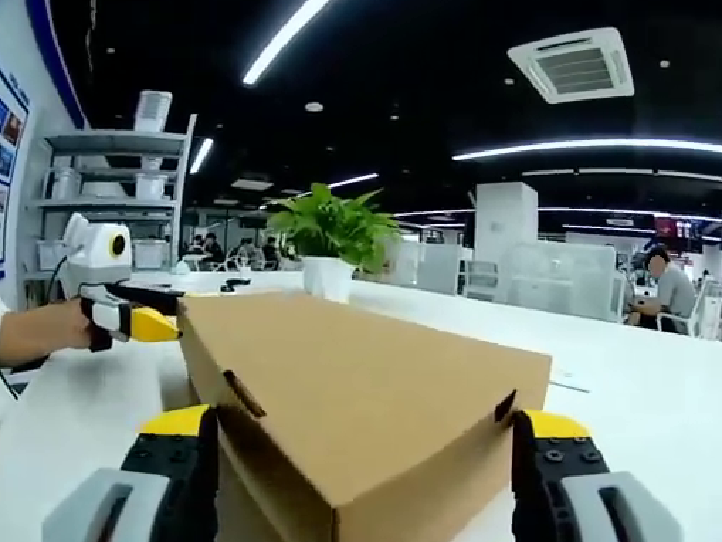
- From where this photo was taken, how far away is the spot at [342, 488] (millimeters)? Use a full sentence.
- The estimated depth of the spot at [342, 488] from the camera is 59 millimeters.
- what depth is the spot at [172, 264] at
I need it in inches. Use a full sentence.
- The spot at [172, 264] sits 79.9 inches from the camera.
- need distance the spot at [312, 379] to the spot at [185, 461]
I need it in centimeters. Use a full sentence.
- The distance from the spot at [312, 379] to the spot at [185, 461] is 6.6 centimeters.
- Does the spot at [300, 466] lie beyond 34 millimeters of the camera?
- Yep
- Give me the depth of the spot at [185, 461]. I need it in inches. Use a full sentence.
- The camera is separated from the spot at [185, 461] by 2.4 inches.
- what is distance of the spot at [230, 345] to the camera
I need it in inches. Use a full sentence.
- In camera coordinates, the spot at [230, 345] has a depth of 5.9 inches.
